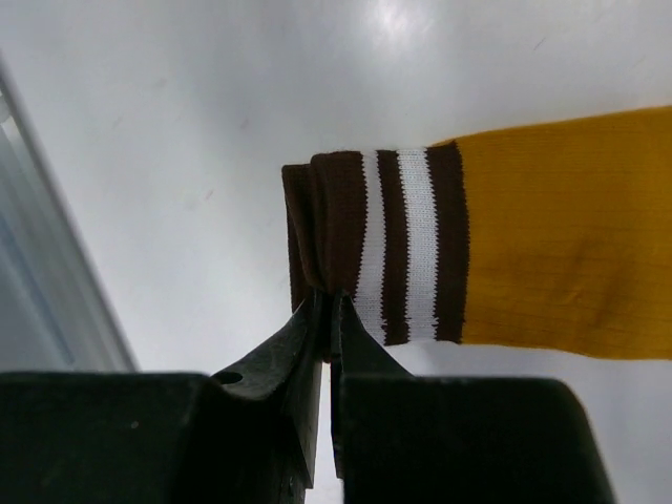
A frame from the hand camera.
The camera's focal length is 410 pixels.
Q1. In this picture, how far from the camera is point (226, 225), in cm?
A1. 20.6 cm

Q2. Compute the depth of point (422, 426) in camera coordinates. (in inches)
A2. 1.2 in

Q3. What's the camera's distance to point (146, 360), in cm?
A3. 29.0 cm

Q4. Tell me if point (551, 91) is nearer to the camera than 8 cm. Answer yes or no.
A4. no

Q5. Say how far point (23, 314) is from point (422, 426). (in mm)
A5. 413 mm

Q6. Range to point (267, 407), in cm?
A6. 4.4 cm

